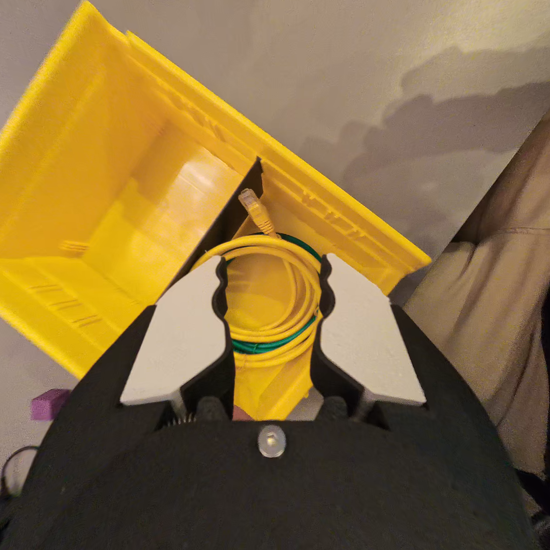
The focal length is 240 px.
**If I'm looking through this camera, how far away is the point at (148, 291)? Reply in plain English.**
The range from the camera to the point at (148, 291) is 0.27 m.

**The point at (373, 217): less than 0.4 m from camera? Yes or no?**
Yes

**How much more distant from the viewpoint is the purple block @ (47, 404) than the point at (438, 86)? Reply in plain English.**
The purple block @ (47, 404) sits deeper in the scene than the point at (438, 86), by 0.04 m.

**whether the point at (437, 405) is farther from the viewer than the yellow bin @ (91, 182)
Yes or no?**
No

